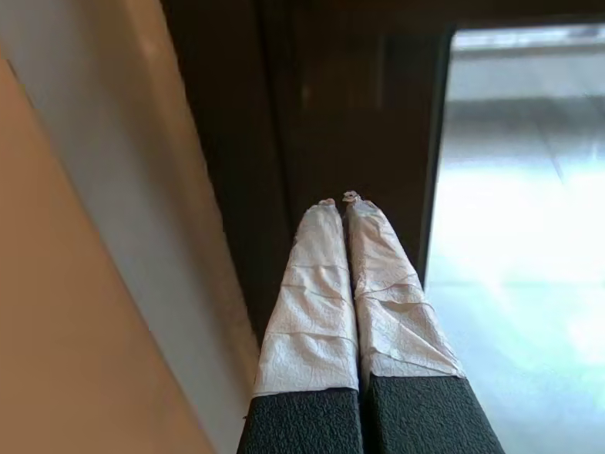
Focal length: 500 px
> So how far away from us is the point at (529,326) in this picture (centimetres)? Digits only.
129.5
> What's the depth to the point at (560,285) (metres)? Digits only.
1.390
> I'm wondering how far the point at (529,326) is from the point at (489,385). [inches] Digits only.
8.6
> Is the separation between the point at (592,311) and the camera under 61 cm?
nope
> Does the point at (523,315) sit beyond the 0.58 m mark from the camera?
yep
